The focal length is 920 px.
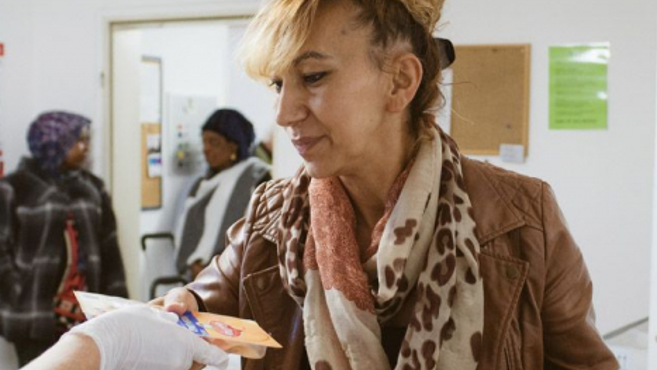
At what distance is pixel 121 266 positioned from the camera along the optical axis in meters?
4.73

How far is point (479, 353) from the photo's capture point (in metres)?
1.48

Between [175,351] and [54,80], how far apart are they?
13.6ft

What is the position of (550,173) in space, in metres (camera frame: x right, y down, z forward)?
(0.95, -0.05, 4.06)

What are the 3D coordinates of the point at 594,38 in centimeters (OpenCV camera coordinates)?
(111, -61, 398)

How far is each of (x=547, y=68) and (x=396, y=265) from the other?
9.07 ft

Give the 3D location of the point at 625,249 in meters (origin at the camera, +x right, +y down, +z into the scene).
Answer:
(1.23, 0.27, 3.93)

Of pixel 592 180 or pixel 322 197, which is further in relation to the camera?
pixel 592 180

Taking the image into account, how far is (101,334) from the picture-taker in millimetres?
934

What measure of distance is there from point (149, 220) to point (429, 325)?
4676 mm

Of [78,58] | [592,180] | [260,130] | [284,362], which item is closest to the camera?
[284,362]

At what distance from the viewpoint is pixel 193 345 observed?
1.12m

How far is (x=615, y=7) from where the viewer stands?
3938mm

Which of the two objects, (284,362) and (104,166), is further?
(104,166)

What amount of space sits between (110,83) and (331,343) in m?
3.74

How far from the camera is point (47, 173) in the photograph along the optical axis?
15.2 ft

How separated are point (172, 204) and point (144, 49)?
1039 millimetres

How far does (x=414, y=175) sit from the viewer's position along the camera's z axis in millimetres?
1565

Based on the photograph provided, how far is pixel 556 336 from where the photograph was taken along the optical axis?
154 cm

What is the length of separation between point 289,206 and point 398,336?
0.32 meters

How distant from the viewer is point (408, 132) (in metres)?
1.68

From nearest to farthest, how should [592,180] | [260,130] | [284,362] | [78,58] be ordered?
[284,362] < [592,180] < [78,58] < [260,130]

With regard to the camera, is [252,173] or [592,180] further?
[252,173]
